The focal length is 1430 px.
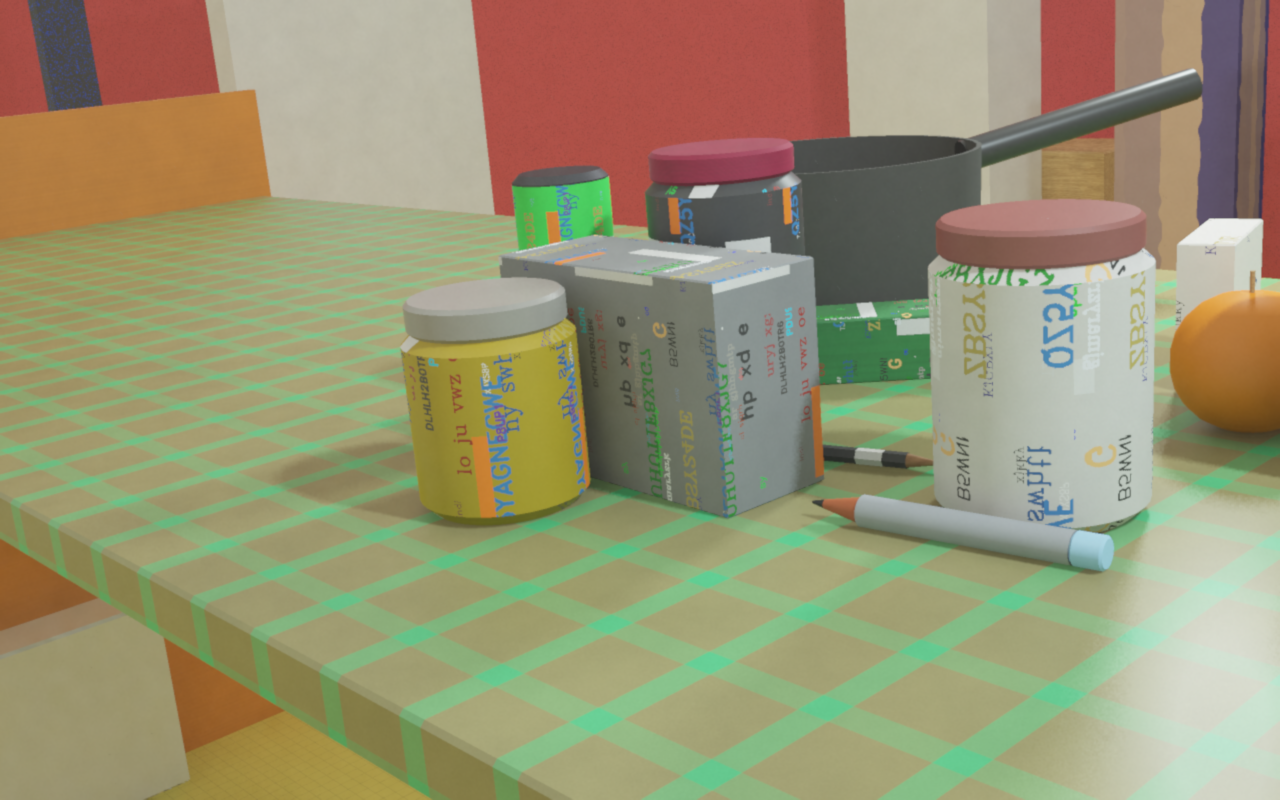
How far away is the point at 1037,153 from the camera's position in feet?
9.84

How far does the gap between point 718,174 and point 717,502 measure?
16.6 centimetres

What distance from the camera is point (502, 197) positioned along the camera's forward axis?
3813 mm

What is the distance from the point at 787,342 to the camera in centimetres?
62.7

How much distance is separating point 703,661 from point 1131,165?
1.99m

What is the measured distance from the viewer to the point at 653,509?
63.9cm

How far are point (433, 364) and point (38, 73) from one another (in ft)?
12.52

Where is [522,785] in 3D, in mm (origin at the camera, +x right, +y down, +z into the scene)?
(-35, 115, 425)

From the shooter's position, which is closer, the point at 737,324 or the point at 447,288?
the point at 737,324

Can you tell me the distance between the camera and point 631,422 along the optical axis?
65.4cm

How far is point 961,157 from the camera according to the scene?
2.822 ft

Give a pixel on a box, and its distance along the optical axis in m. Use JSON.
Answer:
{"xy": [692, 366], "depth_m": 0.613}

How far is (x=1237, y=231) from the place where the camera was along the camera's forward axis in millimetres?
745

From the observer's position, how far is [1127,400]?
554mm

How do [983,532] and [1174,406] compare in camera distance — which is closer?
[983,532]

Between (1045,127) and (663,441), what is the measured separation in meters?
0.44

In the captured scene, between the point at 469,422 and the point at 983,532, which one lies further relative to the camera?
the point at 469,422

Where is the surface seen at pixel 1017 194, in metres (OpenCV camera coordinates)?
(0.787, -0.428, 2.969)
